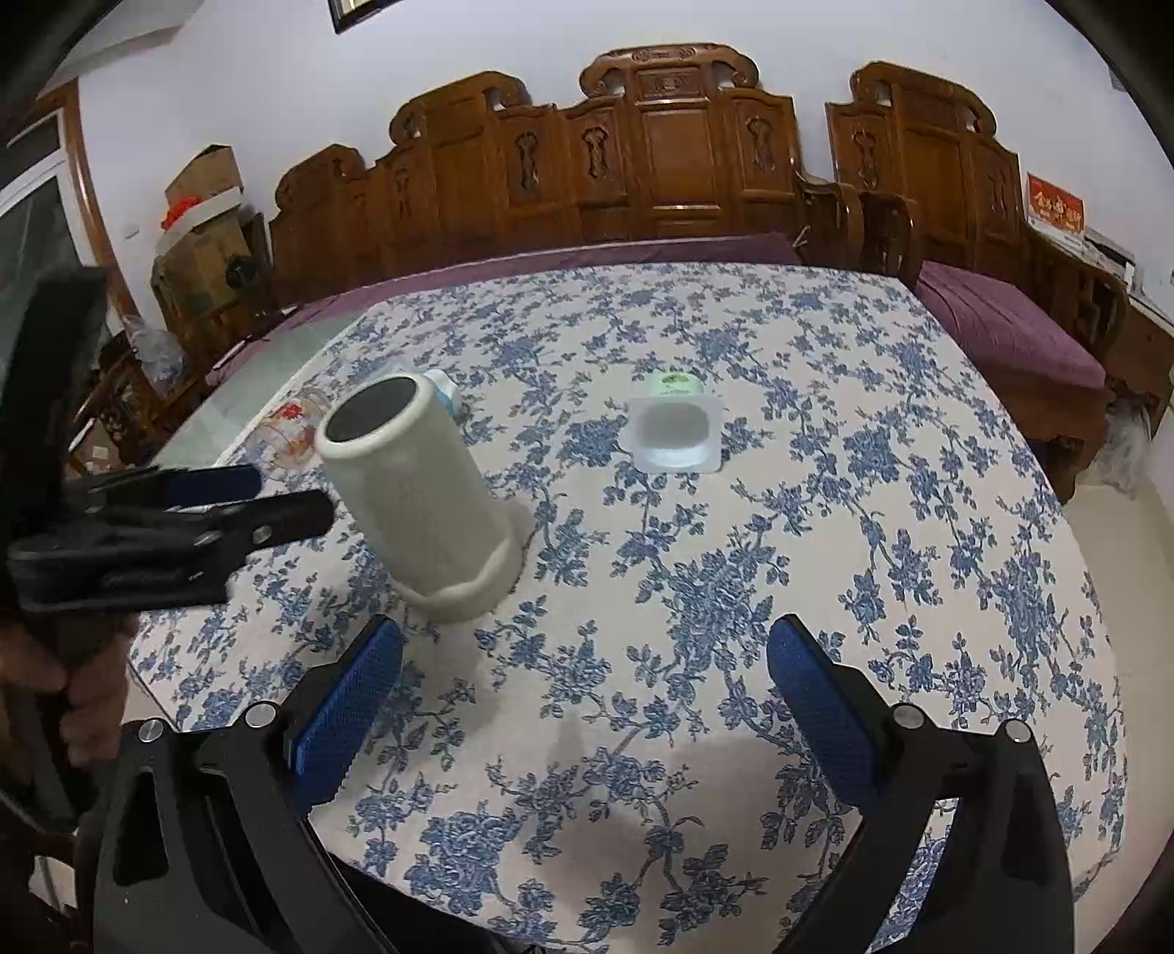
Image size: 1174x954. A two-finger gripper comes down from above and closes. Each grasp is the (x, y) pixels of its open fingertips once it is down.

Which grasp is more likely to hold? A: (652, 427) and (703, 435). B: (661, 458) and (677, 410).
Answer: B

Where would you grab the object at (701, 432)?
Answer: [[617, 440], [734, 428]]

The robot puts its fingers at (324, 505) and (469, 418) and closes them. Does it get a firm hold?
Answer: Yes

